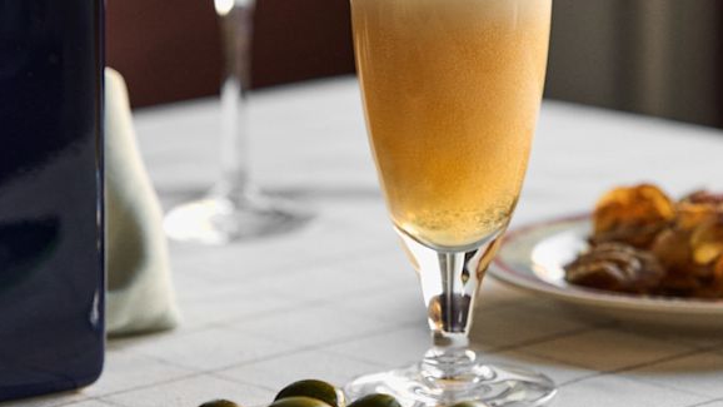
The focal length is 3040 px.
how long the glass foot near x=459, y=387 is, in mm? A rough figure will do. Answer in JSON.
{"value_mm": 74}

